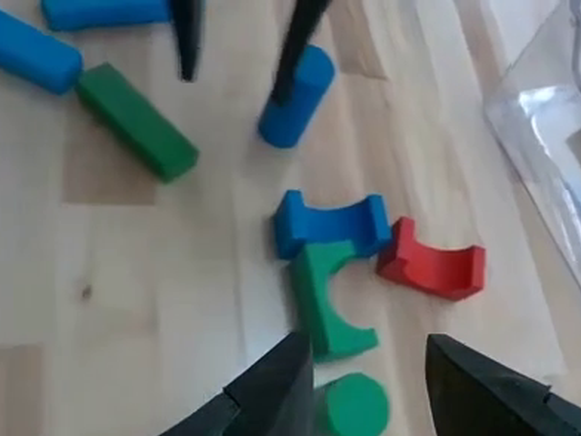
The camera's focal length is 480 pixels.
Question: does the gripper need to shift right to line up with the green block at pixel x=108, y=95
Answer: no

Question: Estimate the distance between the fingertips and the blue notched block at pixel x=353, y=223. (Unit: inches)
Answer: 7.4 inches, roughly.

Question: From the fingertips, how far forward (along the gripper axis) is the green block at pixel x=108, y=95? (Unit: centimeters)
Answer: 18.5 centimeters.

